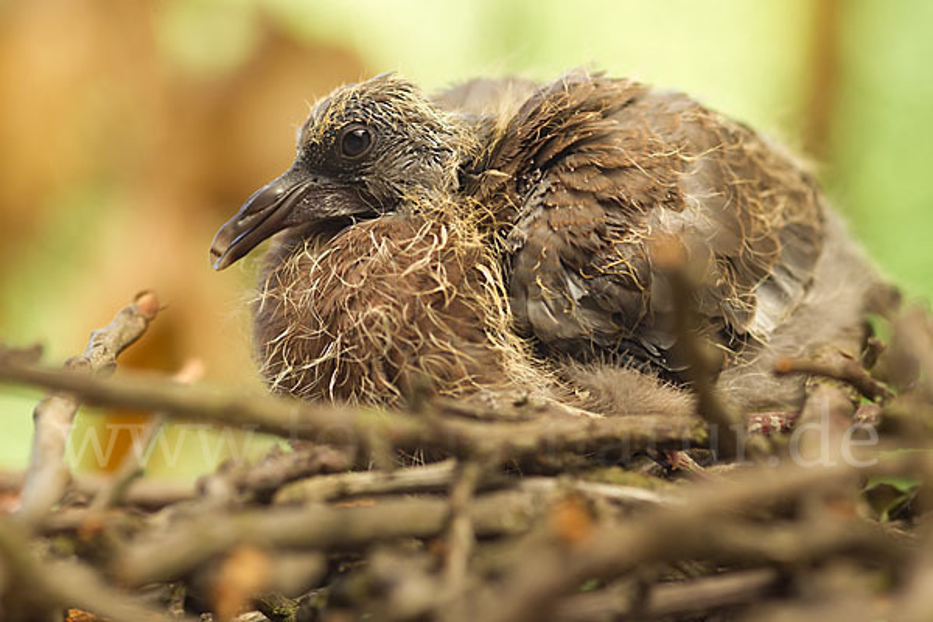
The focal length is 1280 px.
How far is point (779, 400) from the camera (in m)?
0.406
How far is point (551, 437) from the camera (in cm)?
30.0
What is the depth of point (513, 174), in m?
0.388
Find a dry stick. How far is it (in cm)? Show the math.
Position in the image: (316, 529)
Endpoints: (117, 557), (552, 495)
Size in pixels = √((552 − 117)² + (557 − 495)²) = 439 px
Physical size ≈ 9.5 cm
Distance from the camera = focal length × physical size / size in pixels = 1280 × 9.5 / 439 = 27.7 cm
